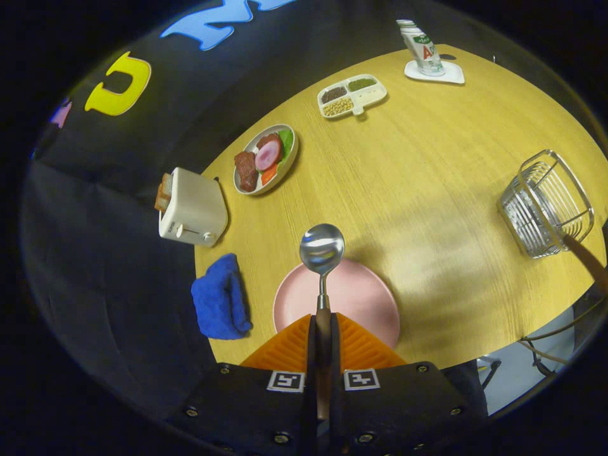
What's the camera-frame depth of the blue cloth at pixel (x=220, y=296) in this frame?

35.6 cm

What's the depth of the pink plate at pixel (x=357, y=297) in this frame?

26.0 cm

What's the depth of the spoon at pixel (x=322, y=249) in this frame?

15.8 cm

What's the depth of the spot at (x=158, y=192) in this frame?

43.9 cm

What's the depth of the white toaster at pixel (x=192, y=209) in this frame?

42.4 cm

